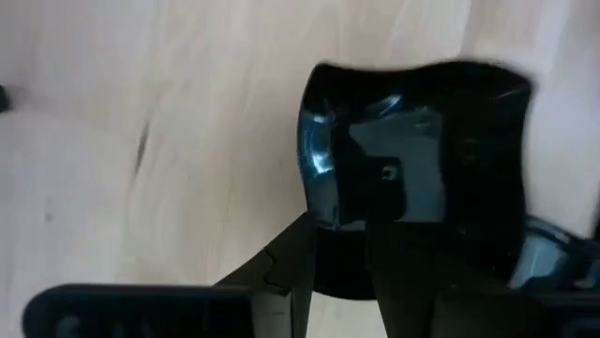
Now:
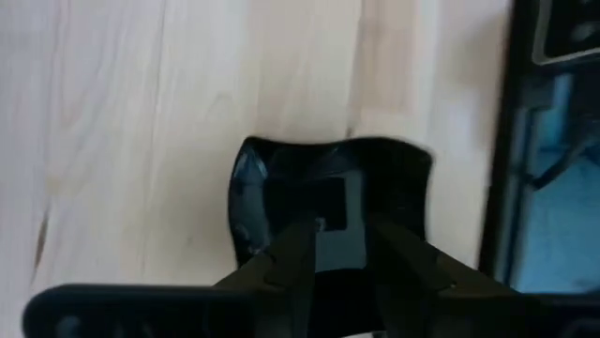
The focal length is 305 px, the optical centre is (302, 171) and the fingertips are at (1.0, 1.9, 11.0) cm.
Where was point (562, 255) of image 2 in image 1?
out of view
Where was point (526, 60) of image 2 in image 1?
out of view
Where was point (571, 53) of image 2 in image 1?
out of view
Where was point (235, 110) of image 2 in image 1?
[340, 29]
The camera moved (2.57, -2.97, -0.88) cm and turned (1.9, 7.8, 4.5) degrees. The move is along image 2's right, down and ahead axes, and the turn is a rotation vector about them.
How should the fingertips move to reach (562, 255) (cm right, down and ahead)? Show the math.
In image 1: out of view, so can't triangulate
Depth: about 19.3 cm
Right of the camera: about 16.7 cm
Down from the camera: about 5.4 cm
From the fingertips = (right, down, depth) - fingertips = (16.7, 5.4, 19.3) - (1.0, 1.9, 11.0) = (15.7, 3.5, 8.3) cm
Would the fingertips close on that exact spot? no
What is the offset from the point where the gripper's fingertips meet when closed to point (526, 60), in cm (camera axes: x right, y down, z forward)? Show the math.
In image 1: out of view, so can't triangulate
Depth: about 17.0 cm
Right of the camera: about 12.7 cm
Down from the camera: about -6.3 cm
From the fingertips = (right, down, depth) - fingertips = (12.7, -6.3, 17.0) - (1.0, 1.9, 11.0) = (11.7, -8.2, 6.0) cm
Would the fingertips close on that exact spot? no
